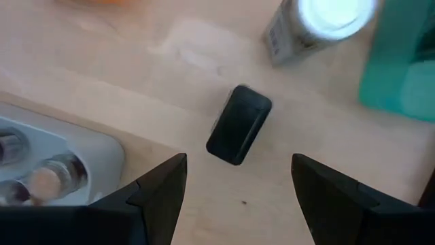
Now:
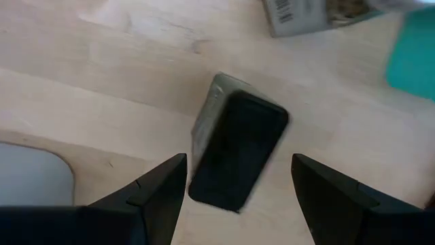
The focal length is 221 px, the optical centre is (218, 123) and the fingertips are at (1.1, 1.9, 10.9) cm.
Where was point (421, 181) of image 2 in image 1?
[407, 187]
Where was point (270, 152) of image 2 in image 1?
[257, 131]
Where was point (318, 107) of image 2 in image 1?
[308, 118]
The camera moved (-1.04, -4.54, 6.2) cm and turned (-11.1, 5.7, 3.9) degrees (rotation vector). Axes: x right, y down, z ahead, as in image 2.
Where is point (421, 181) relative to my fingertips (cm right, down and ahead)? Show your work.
Match in image 1: (407, 187)
Lens distortion: small
Without the rotation = (407, 187) rotated by (11.1, -5.7, -3.9) degrees = (369, 129)
Disparity in x = 369 − 421 = -52 px
Pixels from centre = 369 − 218 = 151 px
Depth = (focal length × move right − pixels from centre × move ahead) ÷ disparity = (221 × (-1.04) − 151 × 6.2) ÷ (-52) = (-229.84 − 936.2) ÷ (-52) = -1166.04 ÷ (-52) = 22.4 cm
Right of the camera ≈ 20.8 cm
Down from the camera ≈ 6.0 cm
Offset = (right, down, depth) − fingertips = (20.8, 6.0, 22.4) − (1.1, 1.9, 10.9) = (19.7, 4.1, 11.5) cm
Would closing now pinch that exact spot? no
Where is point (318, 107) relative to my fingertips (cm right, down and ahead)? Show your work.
Match in image 1: (308, 118)
Lens distortion: small
Without the rotation = (308, 118) rotated by (11.1, -5.7, -3.9) degrees = (283, 70)
Disparity in y = 70 − 107 = -37 px
Pixels from centre = 70 − 123 = -53 px
Depth = (focal length × move down − pixels from centre × move ahead) ÷ disparity = (221 × (-4.54) − (-53) × 6.2) ÷ (-37) = (-1003.34 − (-328.6)) ÷ (-37) = -674.74 ÷ (-37) = 18.2 cm
Right of the camera = (x − centre x) × depth ÷ focal length = (318 − 218) × 18.2 ÷ 221 = 8.2 cm
Down from the camera = (y − centre y) × depth ÷ focal length = (107 − 123) × 18.2 ÷ 221 = -1.3 cm
Offset = (right, down, depth) − fingertips = (8.2, -1.3, 18.2) − (1.1, 1.9, 10.9) = (7.1, -3.2, 7.3) cm
Would closing now pinch that exact spot? no
